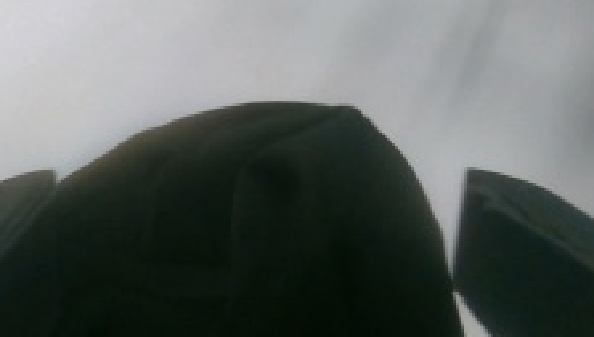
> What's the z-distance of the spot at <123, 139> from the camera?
11.5 in
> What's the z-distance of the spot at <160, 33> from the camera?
13.6 in
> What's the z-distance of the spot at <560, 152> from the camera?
13.4 in
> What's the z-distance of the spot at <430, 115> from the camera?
13.4 in
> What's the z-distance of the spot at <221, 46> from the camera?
13.7 in
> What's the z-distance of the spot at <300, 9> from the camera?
15.0 in
